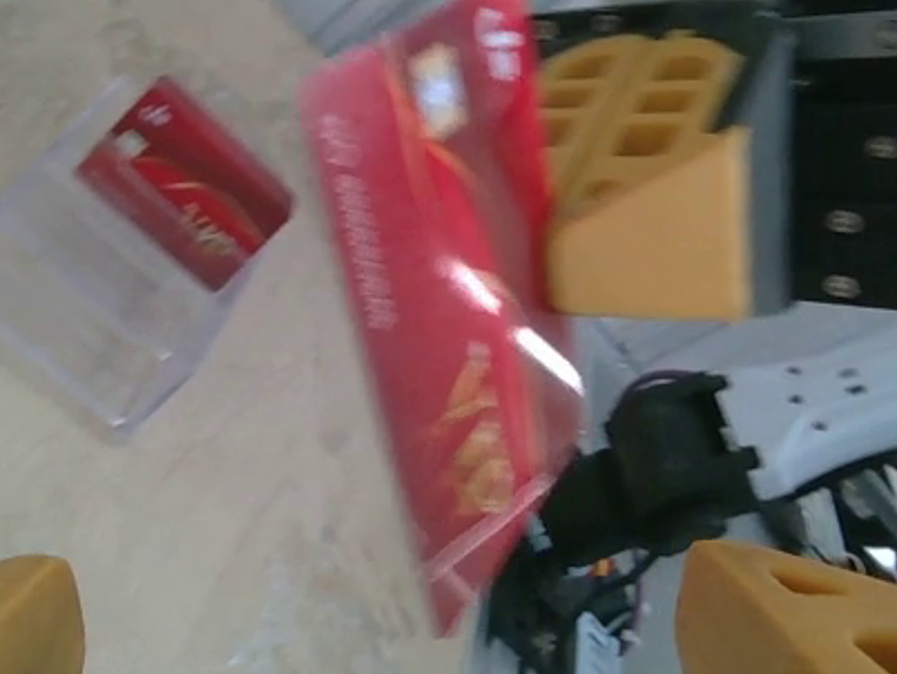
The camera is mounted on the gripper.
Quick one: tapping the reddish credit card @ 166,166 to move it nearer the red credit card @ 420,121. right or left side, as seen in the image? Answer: left
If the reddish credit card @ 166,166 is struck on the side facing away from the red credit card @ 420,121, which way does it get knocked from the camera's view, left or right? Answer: right
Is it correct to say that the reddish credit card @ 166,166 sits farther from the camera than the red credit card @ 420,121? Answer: yes
